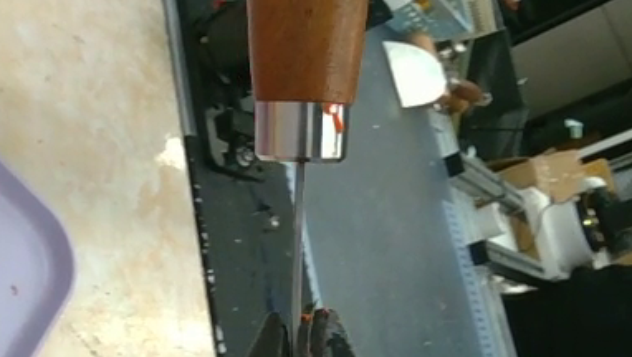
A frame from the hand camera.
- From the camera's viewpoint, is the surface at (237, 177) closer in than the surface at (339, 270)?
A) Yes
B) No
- A)
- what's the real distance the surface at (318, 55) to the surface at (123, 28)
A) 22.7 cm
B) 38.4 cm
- B)
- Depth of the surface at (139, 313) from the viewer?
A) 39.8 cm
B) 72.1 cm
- A)
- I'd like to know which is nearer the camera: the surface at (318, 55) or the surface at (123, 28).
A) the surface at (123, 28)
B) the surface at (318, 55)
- B)
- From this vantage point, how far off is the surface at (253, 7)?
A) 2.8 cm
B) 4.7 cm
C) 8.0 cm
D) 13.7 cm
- D)
